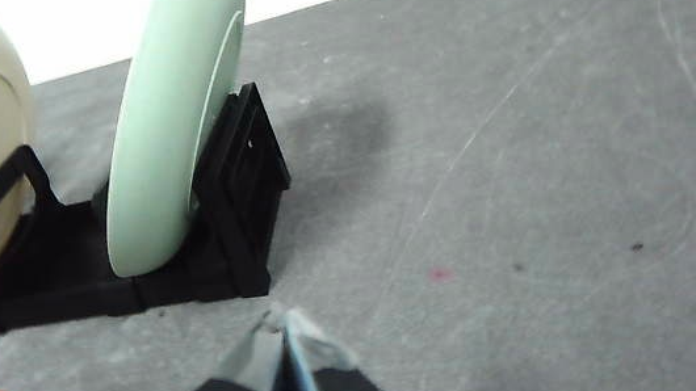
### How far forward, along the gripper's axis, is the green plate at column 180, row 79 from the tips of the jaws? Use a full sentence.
The approach depth from the fingertips to the green plate at column 180, row 79 is about 13.8 cm.

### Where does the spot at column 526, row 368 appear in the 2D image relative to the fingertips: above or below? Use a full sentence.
The spot at column 526, row 368 appears below the fingertips in the 2D image.

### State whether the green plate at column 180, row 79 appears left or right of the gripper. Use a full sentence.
Relative to my fingers, the green plate at column 180, row 79 is on my left.

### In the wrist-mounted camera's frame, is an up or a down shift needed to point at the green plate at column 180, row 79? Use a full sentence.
For the fingers to point right at the green plate at column 180, row 79, the wrist-cam view says move up.

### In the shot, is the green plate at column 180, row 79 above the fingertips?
Yes.

